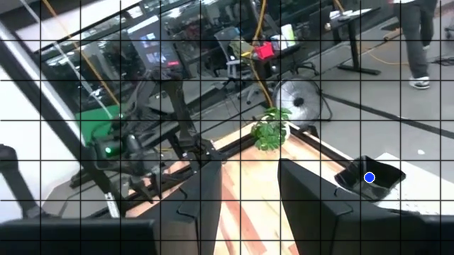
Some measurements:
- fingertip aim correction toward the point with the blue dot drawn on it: 25.5 cm right / 19.1 cm down.
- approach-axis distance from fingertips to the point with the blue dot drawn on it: 28.5 cm.
